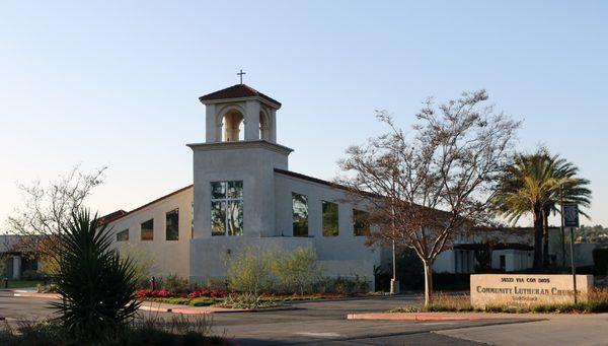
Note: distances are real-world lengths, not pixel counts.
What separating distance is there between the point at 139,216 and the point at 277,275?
13.3m

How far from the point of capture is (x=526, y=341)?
1664 centimetres

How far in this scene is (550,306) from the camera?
23703 millimetres

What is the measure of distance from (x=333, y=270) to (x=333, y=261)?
0.52 meters

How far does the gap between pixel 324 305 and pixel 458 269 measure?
87.3 ft

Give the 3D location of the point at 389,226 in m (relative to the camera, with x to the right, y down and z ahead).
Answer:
(3.27, 2.05, 29.66)

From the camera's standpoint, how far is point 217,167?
4741 cm

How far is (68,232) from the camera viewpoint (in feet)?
56.7

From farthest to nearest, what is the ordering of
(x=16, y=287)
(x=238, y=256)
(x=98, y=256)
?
(x=16, y=287)
(x=238, y=256)
(x=98, y=256)

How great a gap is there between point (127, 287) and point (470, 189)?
1523 cm

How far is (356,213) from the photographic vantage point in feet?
154

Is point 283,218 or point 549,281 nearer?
point 549,281

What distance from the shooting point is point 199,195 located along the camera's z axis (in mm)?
47656

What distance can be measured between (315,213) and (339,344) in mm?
31006

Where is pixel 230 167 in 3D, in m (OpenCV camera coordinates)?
(-4.46, -0.31, 47.16)

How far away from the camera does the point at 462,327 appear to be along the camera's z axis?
65.4ft

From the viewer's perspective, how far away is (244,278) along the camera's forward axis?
3812 cm

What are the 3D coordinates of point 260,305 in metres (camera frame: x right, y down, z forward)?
(-1.89, 5.82, 34.03)

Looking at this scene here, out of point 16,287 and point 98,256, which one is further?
point 16,287

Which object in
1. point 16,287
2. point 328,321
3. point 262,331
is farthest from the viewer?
point 16,287

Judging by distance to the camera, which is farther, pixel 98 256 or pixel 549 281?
pixel 549 281

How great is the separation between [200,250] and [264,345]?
30875mm

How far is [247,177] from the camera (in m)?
46.8
